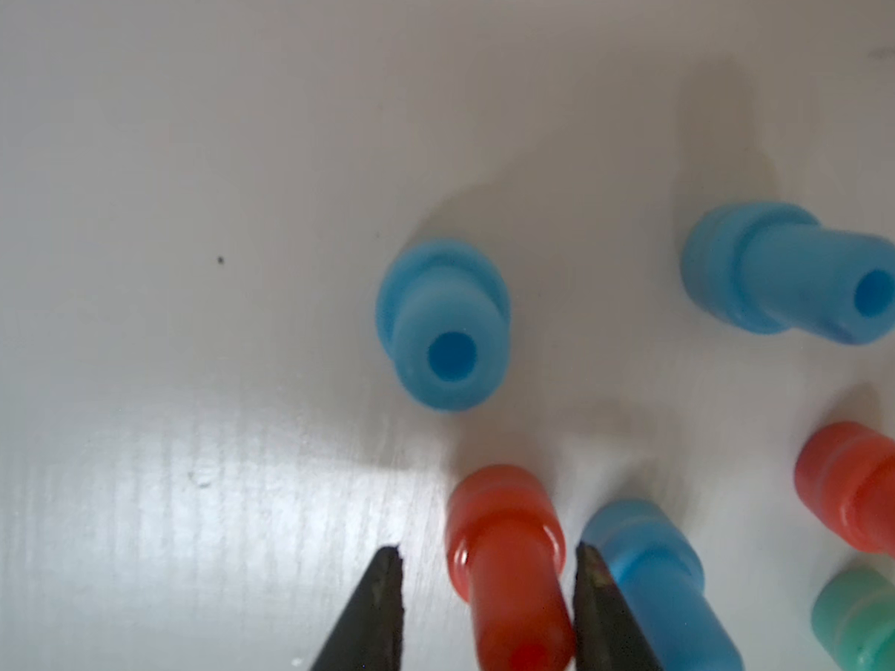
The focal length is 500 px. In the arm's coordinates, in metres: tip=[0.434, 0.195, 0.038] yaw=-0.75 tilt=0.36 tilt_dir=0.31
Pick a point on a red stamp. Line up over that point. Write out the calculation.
Red stamp: at (506, 577)
Spot straight below the gripper: (492, 582)
Error right in the picture: about 0.002 m
Error up in the picture: about 0.003 m
Picture right, in the arm's axes = (cos(yaw), sin(yaw)) = (cos(-0.75), sin(-0.75)) = (0.732, -0.682)
Picture up, in the arm's axes = (-sin(yaw), cos(yaw)) = (0.682, 0.732)
Move = error right * picture right + error up * picture up = 0.002 * (0.732, -0.682) + 0.003 * (0.682, 0.732) = (0.004, 0.001) m
Target = tip + move = (0.434, 0.195) + (0.004, 0.001) = (0.438, 0.196) m
Length of the move = sqrt(0.004^2 + 0.001^2) = 0.004 m
Lined up to begin with (within 0.02 m)? 0.004 < 0.02, so yes
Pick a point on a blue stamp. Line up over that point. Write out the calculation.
Blue stamp: at (659, 602)
Spot straight below the gripper: (492, 582)
Error right in the picture: about 0.035 m
Error up in the picture: about -0.008 m
Picture right, in the arm's axes = (cos(yaw), sin(yaw)) = (cos(-0.75), sin(-0.75)) = (0.732, -0.682)
Picture up, in the arm's axes = (-sin(yaw), cos(yaw)) = (0.682, 0.732)
Move = error right * picture right + error up * picture up = 0.035 * (0.732, -0.682) + (-0.008) * (0.682, 0.732) = (0.020, -0.030) m
Target = tip + move = (0.434, 0.195) + (0.020, -0.030) = (0.454, 0.165) m
Length of the move = sqrt(0.020^2 + (-0.030)^2) = 0.036 m
Lined up to begin with (within 0.02 m)? 0.036 >= 0.02, so no
